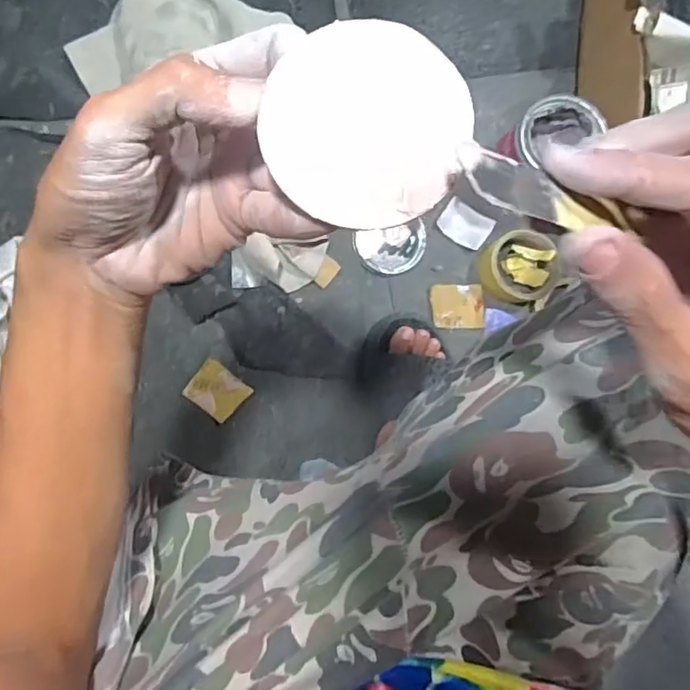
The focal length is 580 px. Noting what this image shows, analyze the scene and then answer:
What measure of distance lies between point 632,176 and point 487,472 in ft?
0.638

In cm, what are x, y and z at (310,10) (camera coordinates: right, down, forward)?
(-5.1, -46.3, 74.8)

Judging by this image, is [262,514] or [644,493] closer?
[644,493]

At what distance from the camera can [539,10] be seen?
0.801 m

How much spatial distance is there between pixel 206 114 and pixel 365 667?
1.033ft

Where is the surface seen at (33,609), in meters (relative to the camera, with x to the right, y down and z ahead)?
(-0.156, 0.128, 0.294)

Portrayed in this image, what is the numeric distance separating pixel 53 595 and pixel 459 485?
0.712 ft

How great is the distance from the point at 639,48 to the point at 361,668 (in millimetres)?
708

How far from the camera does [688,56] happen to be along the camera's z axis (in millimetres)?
700

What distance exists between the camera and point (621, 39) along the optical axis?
0.706 metres

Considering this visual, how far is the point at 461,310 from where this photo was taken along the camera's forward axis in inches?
30.47

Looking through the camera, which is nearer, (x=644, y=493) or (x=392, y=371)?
(x=644, y=493)

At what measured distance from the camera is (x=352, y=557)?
1.094 ft

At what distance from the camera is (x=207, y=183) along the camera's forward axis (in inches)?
8.99

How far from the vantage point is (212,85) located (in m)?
0.172

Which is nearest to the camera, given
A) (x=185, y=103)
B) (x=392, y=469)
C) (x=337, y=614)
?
(x=185, y=103)

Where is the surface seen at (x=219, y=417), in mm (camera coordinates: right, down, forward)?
(-162, 83, 734)

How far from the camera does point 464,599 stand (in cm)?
35.8

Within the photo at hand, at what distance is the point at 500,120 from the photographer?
2.635 feet

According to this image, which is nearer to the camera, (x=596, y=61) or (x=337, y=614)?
(x=337, y=614)

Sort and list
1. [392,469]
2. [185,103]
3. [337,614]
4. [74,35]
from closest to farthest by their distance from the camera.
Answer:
1. [185,103]
2. [337,614]
3. [392,469]
4. [74,35]

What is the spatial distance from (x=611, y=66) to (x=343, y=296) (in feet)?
1.451

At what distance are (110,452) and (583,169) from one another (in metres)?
0.243
